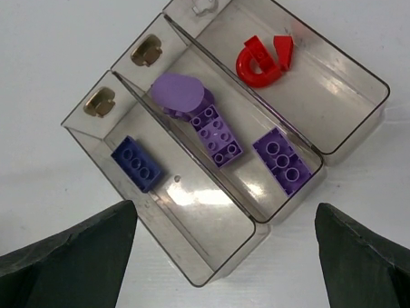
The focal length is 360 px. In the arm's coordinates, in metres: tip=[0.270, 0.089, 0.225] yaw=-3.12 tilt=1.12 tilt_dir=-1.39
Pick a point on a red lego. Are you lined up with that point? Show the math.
Red lego: at (262, 61)
Going straight down, the gripper lands at: (302, 231)
Error right in the image ≈ -0.031 m
Error up in the image ≈ 0.171 m
Image right, in the arm's axes = (cos(yaw), sin(yaw)) = (cos(-3.12), sin(-3.12)) = (-1.000, -0.022)
Image up, in the arm's axes = (-sin(yaw), cos(yaw)) = (0.022, -1.000)
Move = error right · image right + error up · image up = -0.031 · (-1.000, -0.022) + 0.171 · (0.022, -1.000) = (0.035, -0.170) m
New position = tip + move = (0.270, 0.089) + (0.035, -0.170) = (0.305, -0.081) m
Length of the move = √(0.035² + (-0.170)²) = 0.174 m
Lined up (within 0.02 m)? 0.174 ≥ 0.02, so no
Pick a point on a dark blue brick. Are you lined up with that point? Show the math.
Dark blue brick: at (136, 163)
Going straight down, the gripper lands at: (302, 231)
Error right in the image ≈ -0.179 m
Error up in the image ≈ 0.076 m
Image right, in the arm's axes = (cos(yaw), sin(yaw)) = (cos(-3.12), sin(-3.12)) = (-1.000, -0.022)
Image up, in the arm's axes = (-sin(yaw), cos(yaw)) = (0.022, -1.000)
Move = error right · image right + error up · image up = -0.179 · (-1.000, -0.022) + 0.076 · (0.022, -1.000) = (0.181, -0.072) m
New position = tip + move = (0.270, 0.089) + (0.181, -0.072) = (0.451, 0.017) m
Length of the move = √(0.181² + (-0.072)²) = 0.195 m
Lined up (within 0.02 m)? 0.195 ≥ 0.02, so no
